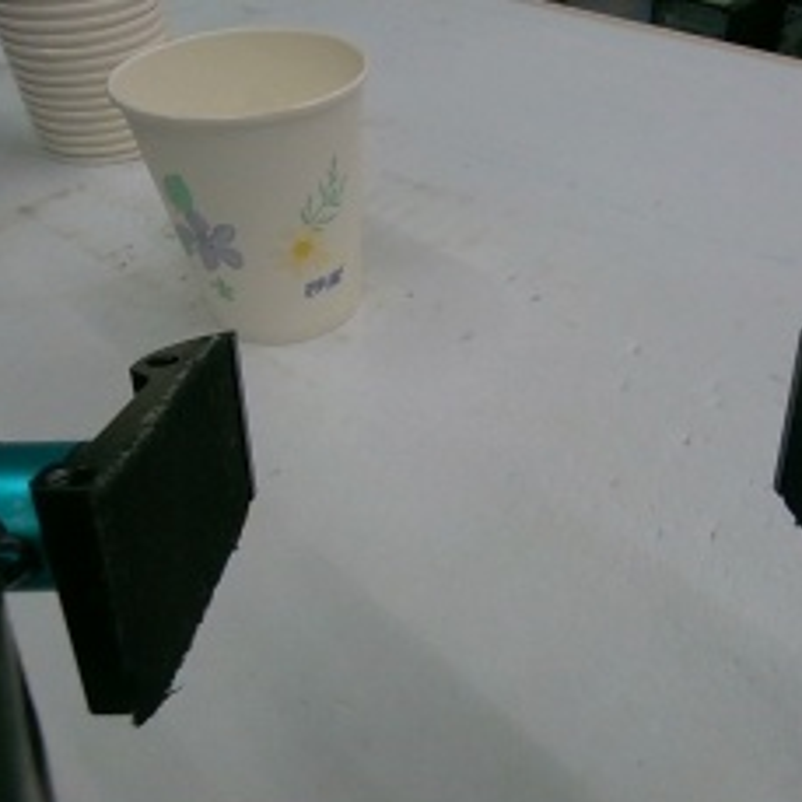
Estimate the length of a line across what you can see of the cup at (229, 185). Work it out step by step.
Actual size ≈ 5.8 cm
Edges: (155, 185), (358, 185)
Apparent size = 358 − 155 = 203 px
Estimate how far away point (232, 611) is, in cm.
18.1
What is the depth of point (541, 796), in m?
0.150
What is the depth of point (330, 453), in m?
0.217
